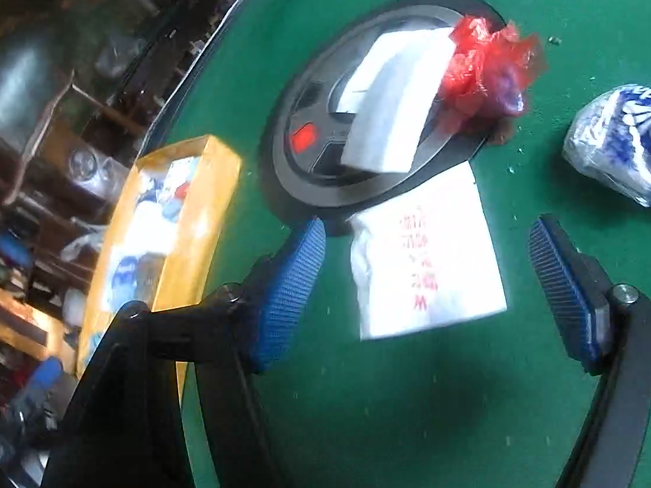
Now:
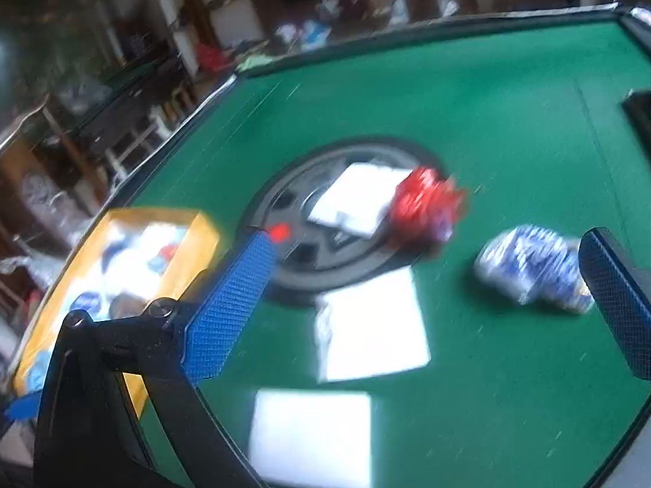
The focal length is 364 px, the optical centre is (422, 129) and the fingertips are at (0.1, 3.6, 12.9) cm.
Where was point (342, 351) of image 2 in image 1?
[387, 295]
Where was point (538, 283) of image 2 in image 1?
out of view
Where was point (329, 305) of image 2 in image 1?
[366, 228]
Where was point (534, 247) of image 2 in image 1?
out of view
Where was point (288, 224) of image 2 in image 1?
[314, 125]
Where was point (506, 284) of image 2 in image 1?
[617, 177]
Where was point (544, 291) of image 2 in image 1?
out of view
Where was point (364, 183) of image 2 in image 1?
[400, 54]
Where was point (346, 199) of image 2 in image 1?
[379, 78]
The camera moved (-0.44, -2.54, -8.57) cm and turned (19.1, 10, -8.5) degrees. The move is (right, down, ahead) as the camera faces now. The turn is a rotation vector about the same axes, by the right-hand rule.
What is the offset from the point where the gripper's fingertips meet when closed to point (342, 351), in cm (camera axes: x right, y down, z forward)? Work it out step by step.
In image 1: (387, 295)
Lens distortion: too large to triangulate
Depth ≈ 21.4 cm
Right of the camera ≈ -5.6 cm
Down from the camera ≈ 15.4 cm
Offset = (right, down, depth) - fingertips = (-5.6, 15.4, 21.4) - (0.1, 3.6, 12.9) = (-5.7, 11.8, 8.5) cm
Would closing now pinch that exact spot? no
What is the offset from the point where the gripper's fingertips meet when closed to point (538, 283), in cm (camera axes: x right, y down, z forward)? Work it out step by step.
In image 1: out of view, so can't triangulate
Depth ≈ 21.1 cm
Right of the camera ≈ 7.5 cm
Down from the camera ≈ 9.9 cm
Offset = (right, down, depth) - fingertips = (7.5, 9.9, 21.1) - (0.1, 3.6, 12.9) = (7.4, 6.3, 8.2) cm
Would closing now pinch that exact spot? no
